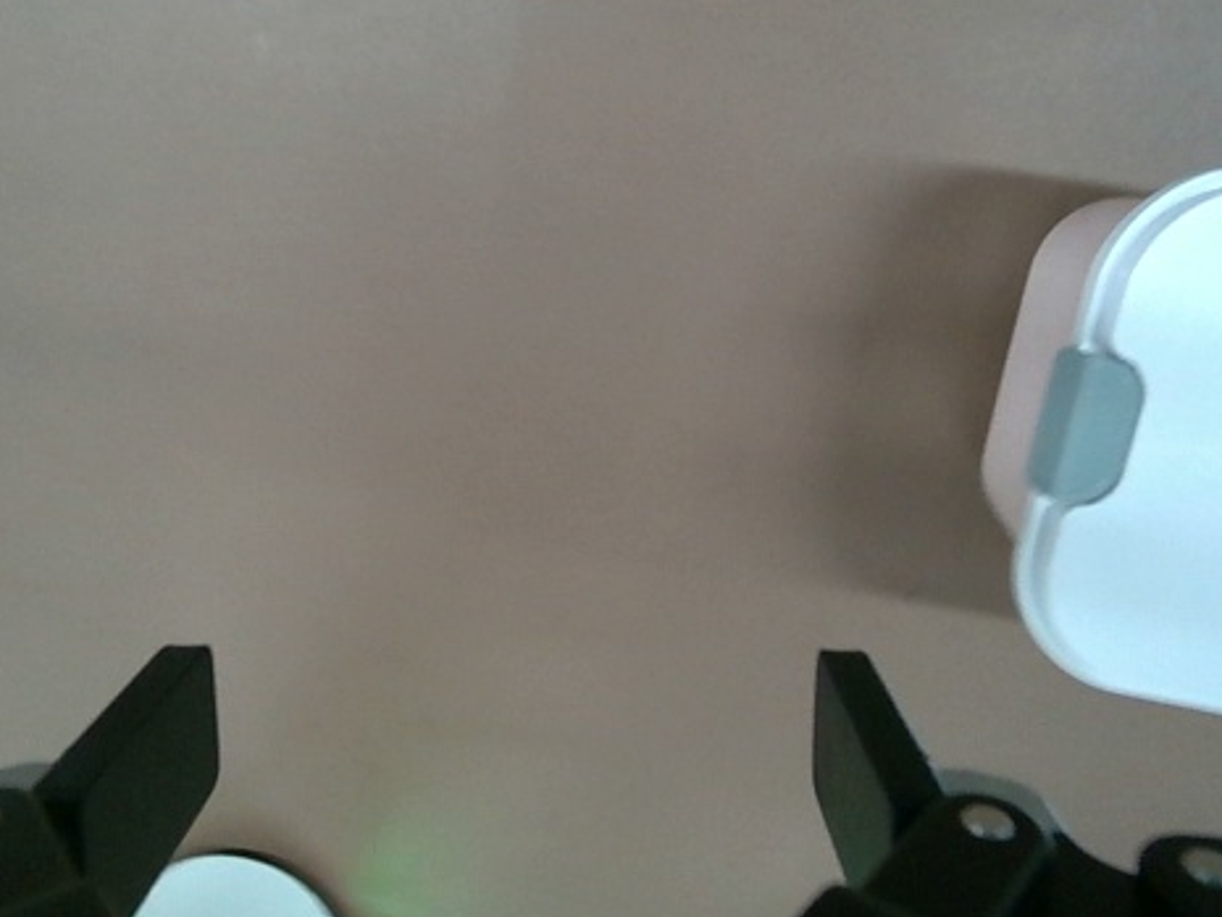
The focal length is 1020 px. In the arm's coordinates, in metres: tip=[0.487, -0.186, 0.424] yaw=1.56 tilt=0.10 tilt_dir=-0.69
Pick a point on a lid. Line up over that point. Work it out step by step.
Lid: pixel (1215, 542)
Going straight down, the gripper lands at: (605, 306)
Gap right in the picture ≈ 0.267 m
Gap up in the picture ≈ -0.083 m
Picture right, in the arm's axes = (cos(yaw), sin(yaw)) = (cos(1.56), sin(1.56)) = (0.011, 1.000)
Picture up, in the arm's axes = (-sin(yaw), cos(yaw)) = (-1.000, 0.011)
Move = gap right * picture right + gap up * picture up = 0.267 * (0.011, 1.000) + (-0.083) * (-1.000, 0.011) = (0.086, 0.266) m
Goal = tip + move = (0.487, -0.186) + (0.086, 0.266) = (0.573, 0.080) m
Distance to move = sqrt(0.086^2 + 0.266^2) = 0.280 m
Lined up already (within 0.02 m)? 0.280 >= 0.02, so no
